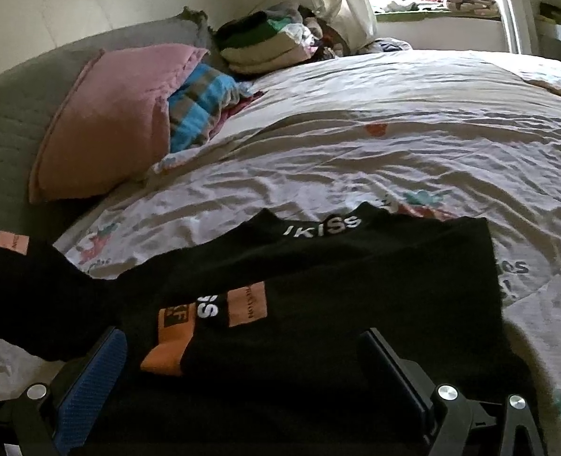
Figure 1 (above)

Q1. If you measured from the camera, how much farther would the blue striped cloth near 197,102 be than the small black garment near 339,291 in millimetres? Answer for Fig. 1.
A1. 476 millimetres

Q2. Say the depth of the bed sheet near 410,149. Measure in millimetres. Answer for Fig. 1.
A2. 426 millimetres

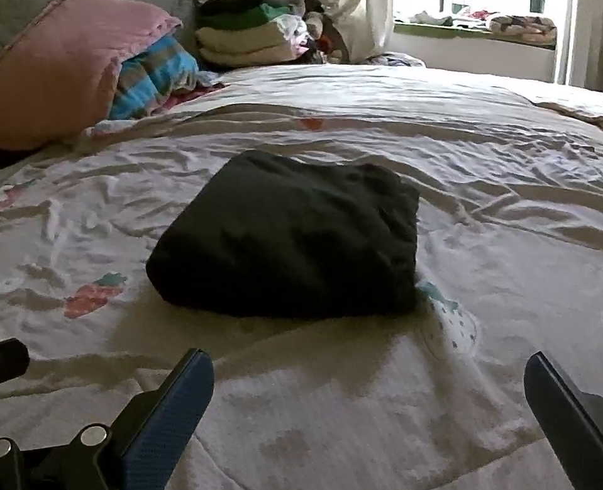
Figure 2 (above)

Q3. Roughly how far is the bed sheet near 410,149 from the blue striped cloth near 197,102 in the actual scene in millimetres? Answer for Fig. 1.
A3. 581 millimetres

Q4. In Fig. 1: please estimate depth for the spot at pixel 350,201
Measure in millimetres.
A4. 387 millimetres

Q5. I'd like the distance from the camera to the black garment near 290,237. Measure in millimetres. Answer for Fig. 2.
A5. 279 millimetres

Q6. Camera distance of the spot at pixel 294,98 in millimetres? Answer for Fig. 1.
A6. 907 millimetres

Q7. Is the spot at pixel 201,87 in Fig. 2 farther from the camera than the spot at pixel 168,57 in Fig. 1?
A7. yes

